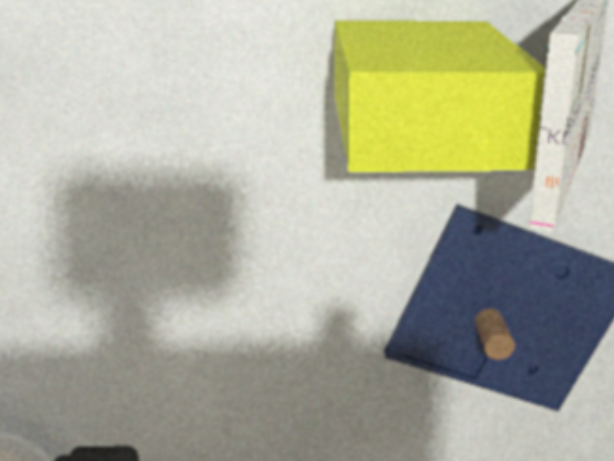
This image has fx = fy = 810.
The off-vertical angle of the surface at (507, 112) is 90 deg.
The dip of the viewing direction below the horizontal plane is 66 deg.
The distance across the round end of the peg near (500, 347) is 2 centimetres.
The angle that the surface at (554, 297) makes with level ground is 0 deg.
